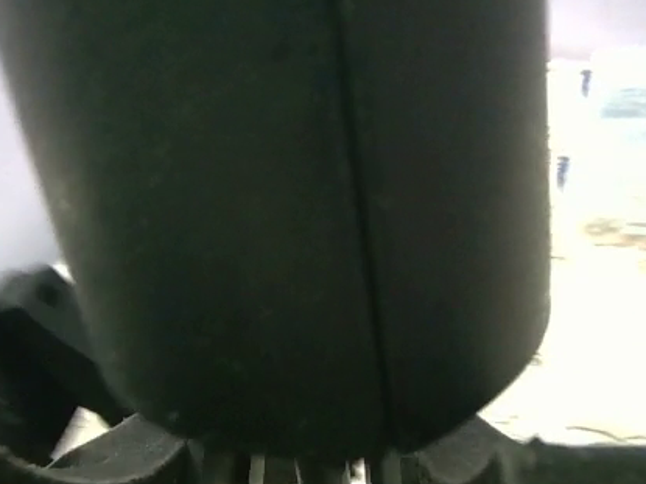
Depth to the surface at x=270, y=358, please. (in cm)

Looks like 6.6 cm.

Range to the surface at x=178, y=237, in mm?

It's roughly 63 mm from the lens.

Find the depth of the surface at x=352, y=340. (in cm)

The depth is 6.5 cm.

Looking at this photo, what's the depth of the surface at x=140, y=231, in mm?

64 mm.

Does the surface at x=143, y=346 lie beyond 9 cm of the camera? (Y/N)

N

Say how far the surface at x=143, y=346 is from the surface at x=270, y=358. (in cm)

Just about 1.6 cm.

